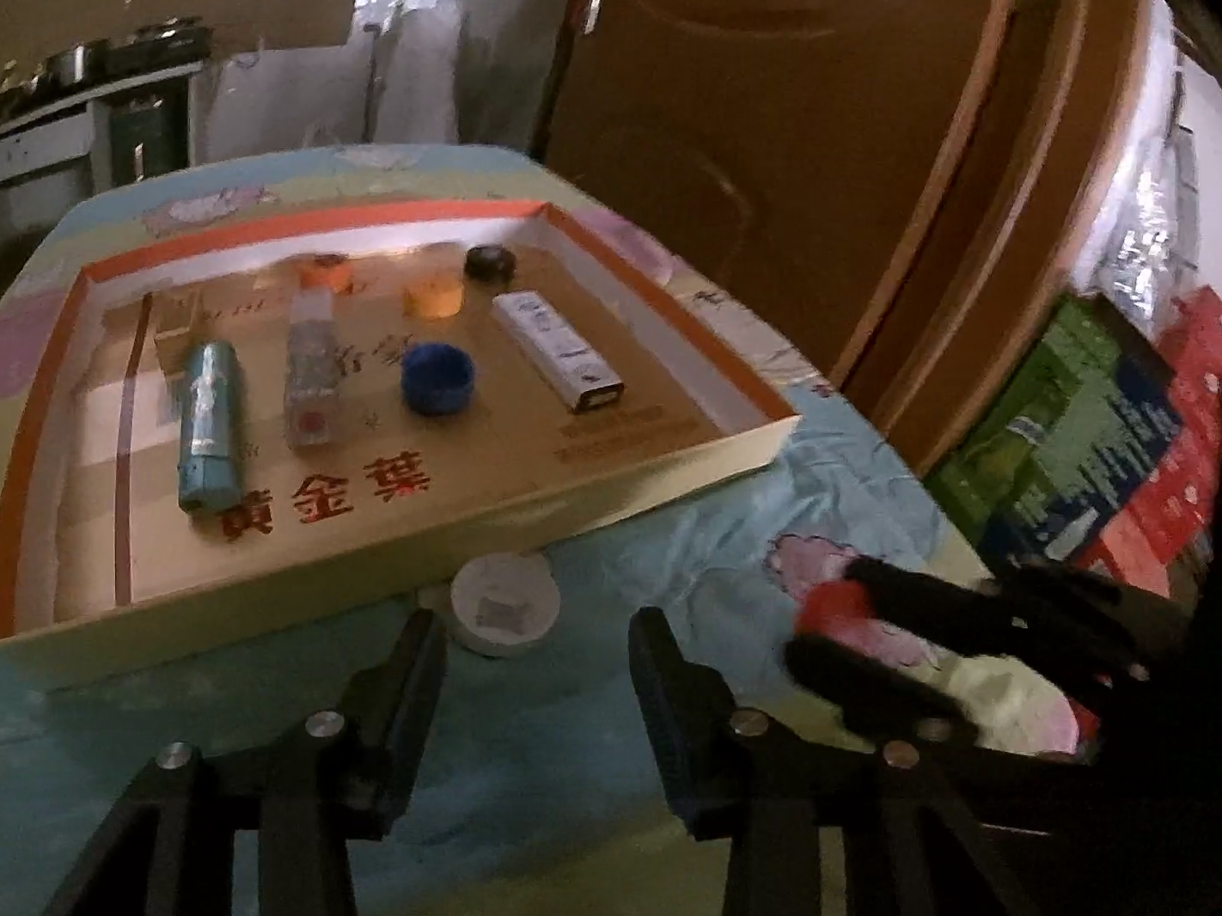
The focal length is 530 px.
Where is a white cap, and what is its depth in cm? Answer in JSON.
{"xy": [498, 604], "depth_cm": 14.5}
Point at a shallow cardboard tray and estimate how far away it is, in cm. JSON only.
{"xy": [394, 545], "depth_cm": 13.1}
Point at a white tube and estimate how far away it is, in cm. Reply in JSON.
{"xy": [558, 350], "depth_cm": 23.0}
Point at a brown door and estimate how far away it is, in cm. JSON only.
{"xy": [803, 100], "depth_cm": 46.2}
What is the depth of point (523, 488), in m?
0.19
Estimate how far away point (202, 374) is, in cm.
17.4
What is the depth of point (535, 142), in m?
1.08
